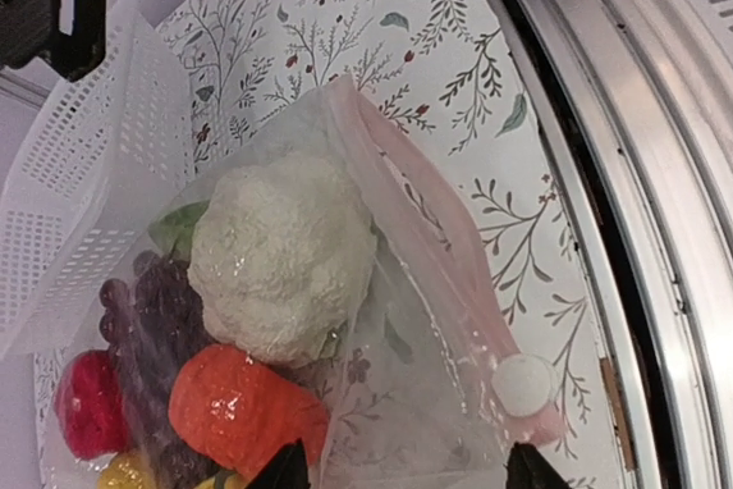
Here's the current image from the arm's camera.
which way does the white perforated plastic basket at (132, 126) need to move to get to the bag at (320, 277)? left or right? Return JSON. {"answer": "right"}
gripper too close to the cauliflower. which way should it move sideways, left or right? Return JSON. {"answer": "right"}
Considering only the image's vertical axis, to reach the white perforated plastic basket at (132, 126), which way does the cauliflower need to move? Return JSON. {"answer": "up"}
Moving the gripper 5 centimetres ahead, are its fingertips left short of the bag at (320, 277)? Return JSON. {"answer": true}
